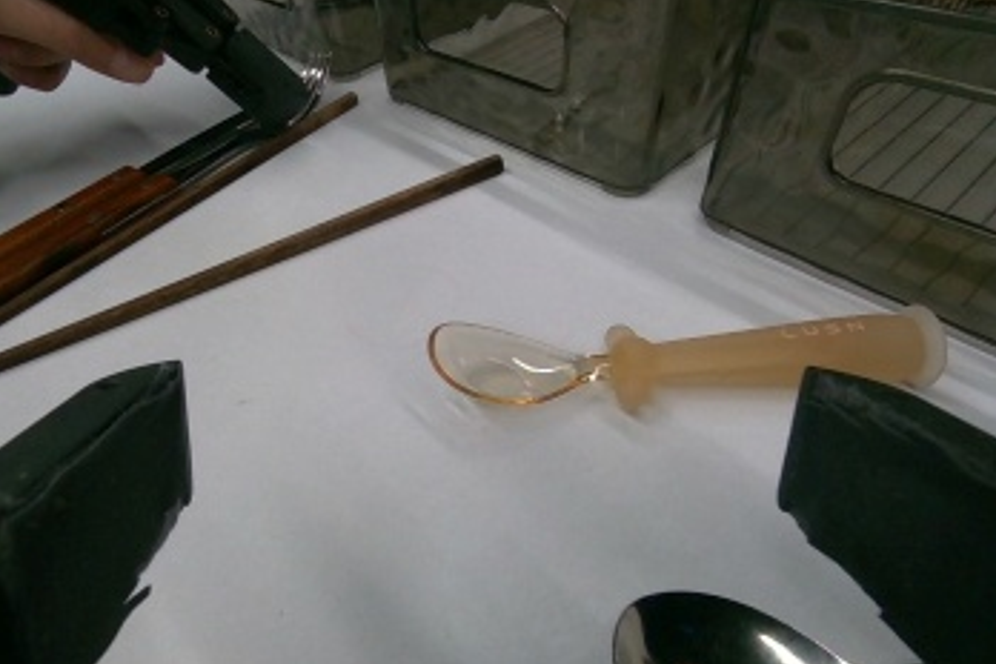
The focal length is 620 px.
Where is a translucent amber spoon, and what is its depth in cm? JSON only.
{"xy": [508, 370], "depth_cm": 18.0}
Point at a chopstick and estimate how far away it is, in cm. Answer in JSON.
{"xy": [485, 170], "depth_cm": 25.3}
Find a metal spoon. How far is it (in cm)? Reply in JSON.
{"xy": [688, 633], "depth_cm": 11.1}
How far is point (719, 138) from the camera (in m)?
0.194
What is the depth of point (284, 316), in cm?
20.9
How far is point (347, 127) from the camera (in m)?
0.296
